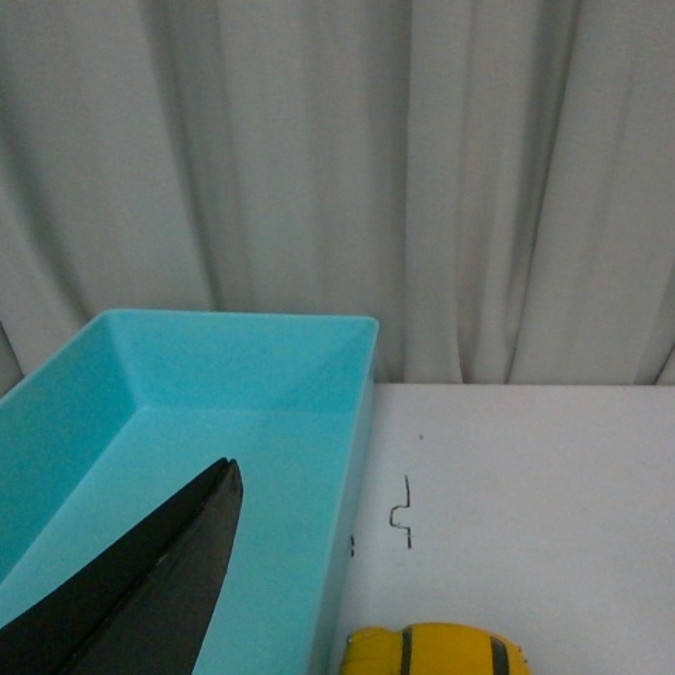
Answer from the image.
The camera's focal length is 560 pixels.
In the image from the wrist camera, what shift lines the gripper up on the small black squiggle at (393, 515)? Give it in inches. Number only. Count left and down as positive.
Answer: [+0.8, +10.2]
Am I to the right of the teal box at (241, 321), meaning I should slide left? Reply YES or NO.
Answer: YES
What is the current distance between the fingertips and the yellow beetle toy at (436, 653)? Give it in inches. Number only.
Answer: 9.8
